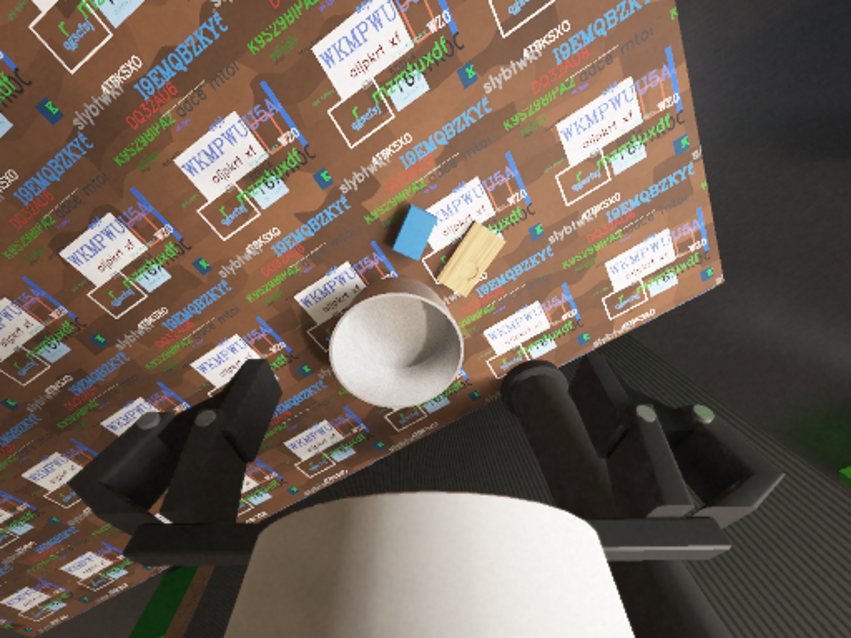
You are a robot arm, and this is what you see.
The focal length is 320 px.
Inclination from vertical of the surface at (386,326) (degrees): 90°
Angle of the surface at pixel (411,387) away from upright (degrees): 5°
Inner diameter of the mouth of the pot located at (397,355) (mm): 132 mm
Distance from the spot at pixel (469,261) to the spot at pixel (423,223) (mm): 70 mm
